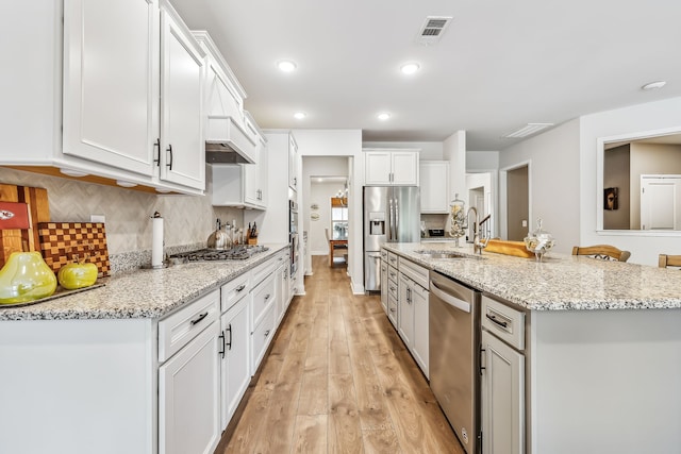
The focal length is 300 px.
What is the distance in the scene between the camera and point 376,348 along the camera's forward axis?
2705mm

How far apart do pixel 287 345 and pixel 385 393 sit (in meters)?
1.12

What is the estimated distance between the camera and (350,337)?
2959 mm

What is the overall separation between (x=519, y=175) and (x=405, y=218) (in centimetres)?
352

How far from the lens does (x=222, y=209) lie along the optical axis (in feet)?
10.9

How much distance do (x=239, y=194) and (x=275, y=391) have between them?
185cm

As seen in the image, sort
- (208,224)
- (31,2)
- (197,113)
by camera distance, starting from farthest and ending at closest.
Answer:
1. (208,224)
2. (197,113)
3. (31,2)

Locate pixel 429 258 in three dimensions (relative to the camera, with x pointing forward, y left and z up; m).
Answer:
(2.09, -0.63, -0.22)

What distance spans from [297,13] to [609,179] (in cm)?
621

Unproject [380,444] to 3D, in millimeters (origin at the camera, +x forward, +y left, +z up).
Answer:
(1532, -206, -1126)

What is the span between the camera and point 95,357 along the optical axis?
0.90 m

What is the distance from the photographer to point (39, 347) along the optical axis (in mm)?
888

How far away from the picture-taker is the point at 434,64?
289 cm

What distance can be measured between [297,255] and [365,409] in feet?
9.77

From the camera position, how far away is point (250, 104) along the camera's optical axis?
388 centimetres

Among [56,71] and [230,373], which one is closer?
[56,71]

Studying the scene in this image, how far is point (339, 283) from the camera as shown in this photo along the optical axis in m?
5.69

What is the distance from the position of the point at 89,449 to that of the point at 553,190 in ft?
20.4

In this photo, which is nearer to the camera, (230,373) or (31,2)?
(31,2)

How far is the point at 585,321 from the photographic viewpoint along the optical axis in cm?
100

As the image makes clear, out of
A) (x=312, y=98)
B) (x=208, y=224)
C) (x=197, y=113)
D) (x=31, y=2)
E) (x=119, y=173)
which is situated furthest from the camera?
(x=312, y=98)

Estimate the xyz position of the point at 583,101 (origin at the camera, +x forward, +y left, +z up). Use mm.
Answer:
(3895, -3190, 1648)

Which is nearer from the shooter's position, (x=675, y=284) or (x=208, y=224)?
(x=675, y=284)
